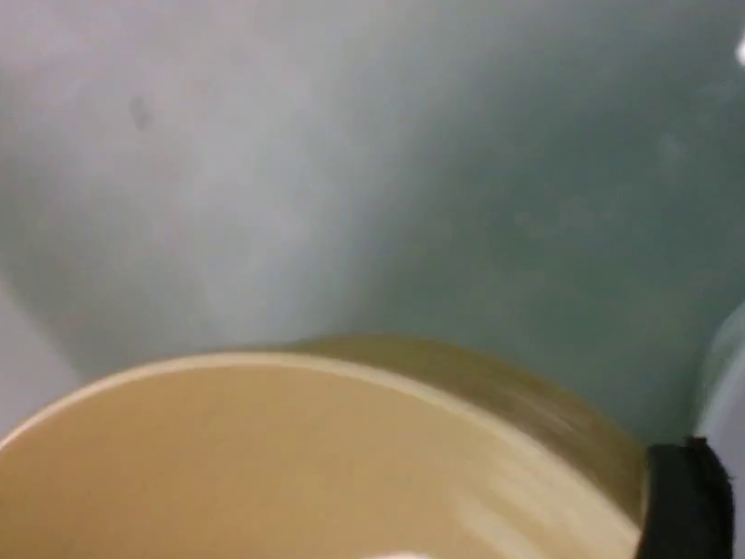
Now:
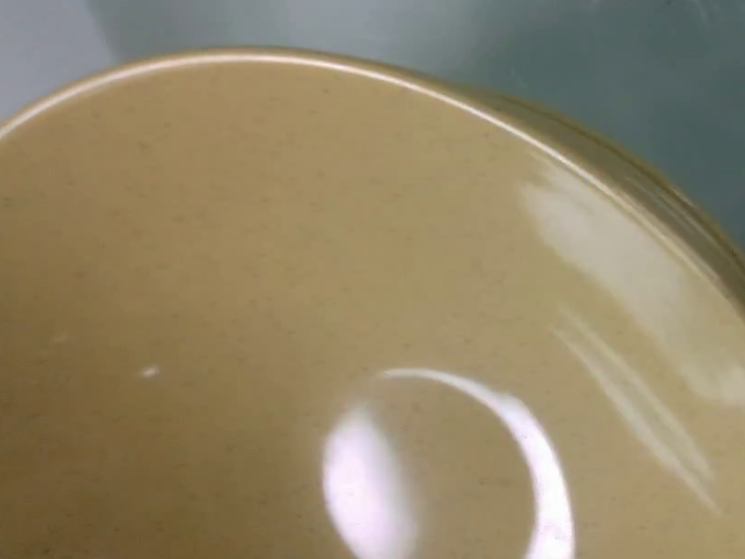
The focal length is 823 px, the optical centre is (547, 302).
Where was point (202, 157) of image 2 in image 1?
[115, 474]
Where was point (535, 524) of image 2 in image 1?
out of view
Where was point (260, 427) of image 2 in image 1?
out of view
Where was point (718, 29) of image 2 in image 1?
[531, 245]
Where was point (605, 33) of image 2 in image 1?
[446, 269]
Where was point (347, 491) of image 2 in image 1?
out of view
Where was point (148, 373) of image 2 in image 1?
out of view
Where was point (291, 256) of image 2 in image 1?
[211, 532]
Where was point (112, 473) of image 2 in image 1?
out of view
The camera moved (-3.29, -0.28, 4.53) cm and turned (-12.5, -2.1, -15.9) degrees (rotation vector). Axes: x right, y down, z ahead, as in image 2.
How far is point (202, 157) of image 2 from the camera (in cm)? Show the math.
Match in image 1: (115, 474)
Lens distortion: small
With the camera's turn undone = (115, 474) rotated by (12.5, 2.1, 15.9) degrees = (150, 176)
Shift in x = 150 - 202 = -52 px
Pixels from centre = 150 - 547 = -397 px
Depth = (focal length × move right - pixels from centre × move ahead) / shift = (823 × (-3.29) - (-397) × 4.53) / (-52) = (-2707.67 - (-1798.41)) / (-52) = -909.26 / (-52) = 17.5 cm
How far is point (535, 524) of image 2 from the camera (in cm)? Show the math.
Match in image 1: out of view, so can't triangulate
Depth by eye ≈ 23.3 cm
